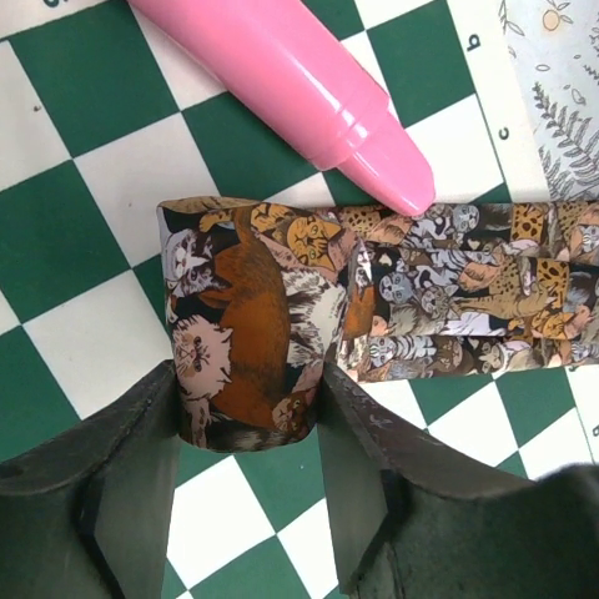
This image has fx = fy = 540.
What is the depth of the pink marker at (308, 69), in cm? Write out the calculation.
Physical span ≈ 3.0 cm
Opposite edges: (264, 120), (335, 40)
Span in pixels = sqrt((335 - 264)^2 + (120 - 40)^2) = 107 px
Depth = focal length * physical span / span in pixels = 540 * 3.0 / 107 = 15.1 cm
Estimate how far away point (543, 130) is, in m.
0.222
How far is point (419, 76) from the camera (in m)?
0.197
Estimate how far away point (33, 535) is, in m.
0.050
